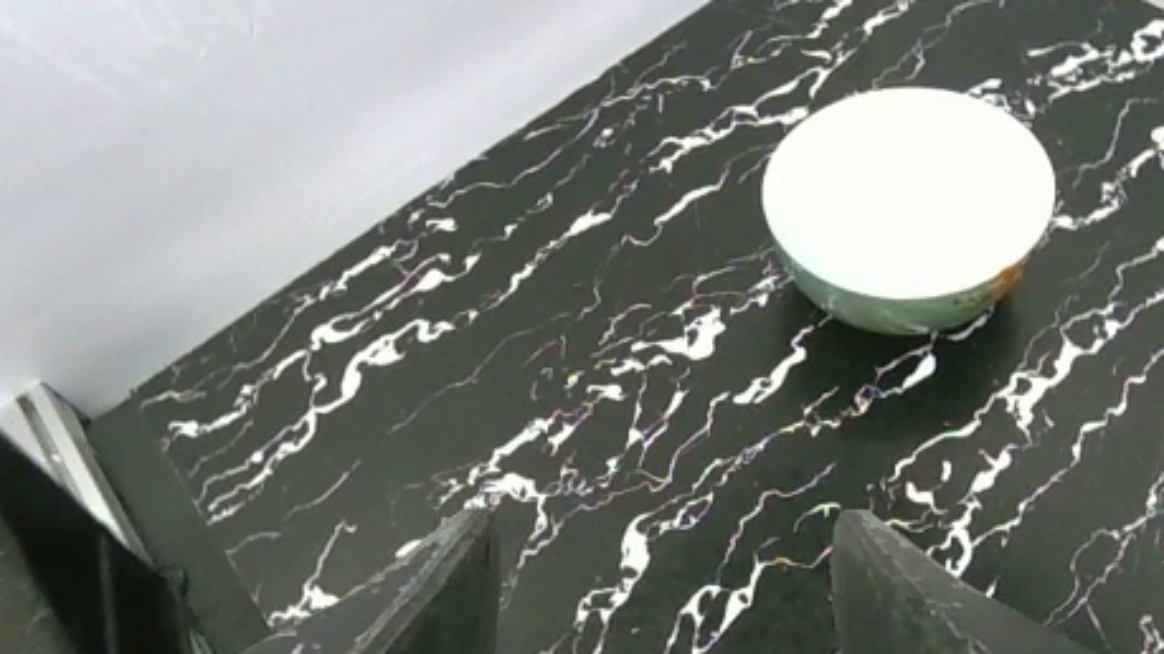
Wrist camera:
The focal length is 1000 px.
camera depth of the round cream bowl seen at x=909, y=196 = 58.6 centimetres
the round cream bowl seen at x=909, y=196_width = 15.0 centimetres
